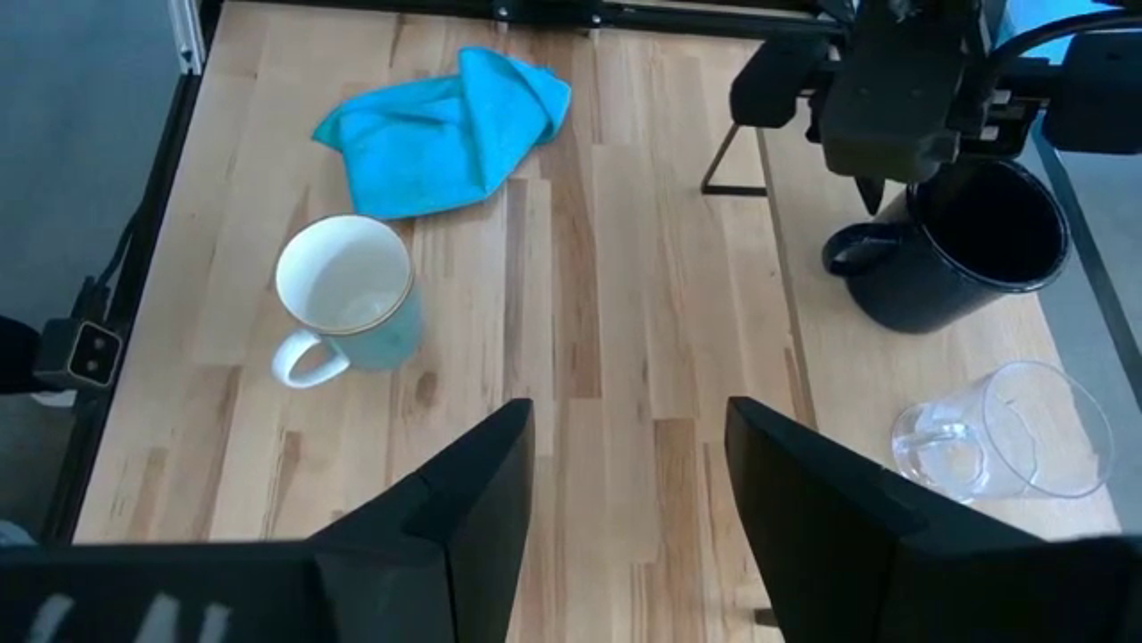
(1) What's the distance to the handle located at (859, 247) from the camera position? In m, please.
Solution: 0.363 m
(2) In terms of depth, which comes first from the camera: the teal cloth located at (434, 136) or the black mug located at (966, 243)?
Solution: the black mug
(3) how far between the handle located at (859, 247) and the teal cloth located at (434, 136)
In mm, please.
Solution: 417 mm
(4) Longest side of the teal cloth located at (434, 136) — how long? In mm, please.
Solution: 247 mm
